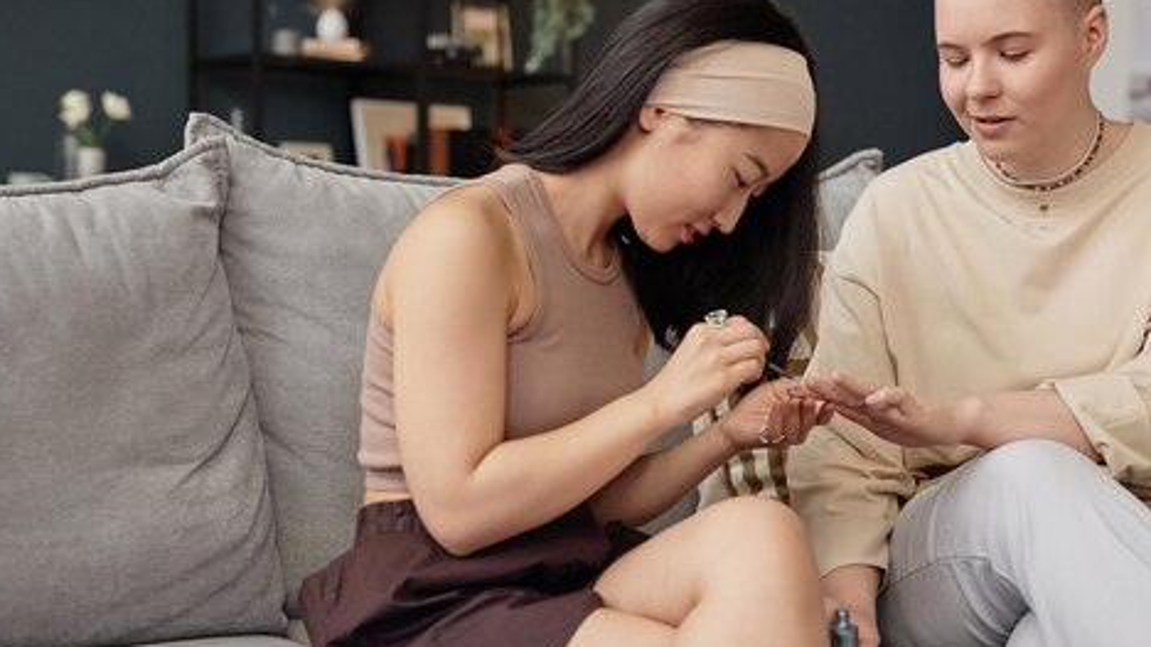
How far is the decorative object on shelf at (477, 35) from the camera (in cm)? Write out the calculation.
Edges: (481, 2), (481, 66)
Actual size ≈ 18.9 cm
Size in the image = 66 − 2 = 64 px
Focal length ≈ 1860 px
Depth = focal length × actual size ÷ size in the image = 1860 × 18.9 ÷ 64 = 549.3 cm
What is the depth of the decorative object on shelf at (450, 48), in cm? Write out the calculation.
Edges: (425, 46), (481, 51)
Actual size ≈ 16.1 cm
Size in the image = √((481 − 425)² + (51 − 46)²) = 56 px
Depth = focal length × actual size ÷ size in the image = 1860 × 16.1 ÷ 56 = 534.8 cm
